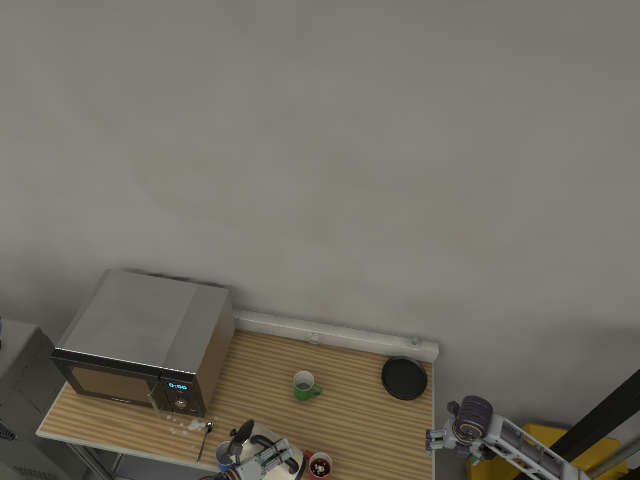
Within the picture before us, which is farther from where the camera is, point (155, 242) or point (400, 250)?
point (155, 242)

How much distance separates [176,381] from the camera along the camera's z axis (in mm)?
1465

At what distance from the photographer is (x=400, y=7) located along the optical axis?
0.98 meters

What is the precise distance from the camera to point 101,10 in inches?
43.11

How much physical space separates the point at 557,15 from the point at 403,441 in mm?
1395

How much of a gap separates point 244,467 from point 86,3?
3.961 ft

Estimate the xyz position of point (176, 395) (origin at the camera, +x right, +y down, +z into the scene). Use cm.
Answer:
(-48.5, 52.6, 154.6)

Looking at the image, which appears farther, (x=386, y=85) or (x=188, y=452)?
(x=188, y=452)

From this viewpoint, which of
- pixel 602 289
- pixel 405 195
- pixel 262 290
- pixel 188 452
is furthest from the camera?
pixel 262 290

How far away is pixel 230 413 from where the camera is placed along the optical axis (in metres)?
1.69

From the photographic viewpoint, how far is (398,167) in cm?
127.4

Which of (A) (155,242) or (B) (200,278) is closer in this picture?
(A) (155,242)

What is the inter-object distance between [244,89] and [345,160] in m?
0.33

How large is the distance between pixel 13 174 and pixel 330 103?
1147 millimetres

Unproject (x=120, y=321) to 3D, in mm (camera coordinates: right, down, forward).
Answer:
(-698, 285, 1598)

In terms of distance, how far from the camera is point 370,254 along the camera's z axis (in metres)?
1.54

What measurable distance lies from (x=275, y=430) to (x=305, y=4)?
4.510 feet

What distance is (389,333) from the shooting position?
185.9 cm

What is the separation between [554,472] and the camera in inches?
41.91

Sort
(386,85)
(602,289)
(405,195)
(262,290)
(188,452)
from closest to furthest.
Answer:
1. (386,85)
2. (405,195)
3. (602,289)
4. (188,452)
5. (262,290)

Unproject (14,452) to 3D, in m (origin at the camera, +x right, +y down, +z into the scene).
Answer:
(-1.288, 0.896, 1.927)

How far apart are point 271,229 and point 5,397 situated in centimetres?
114.2

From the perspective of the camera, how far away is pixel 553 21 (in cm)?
94.9
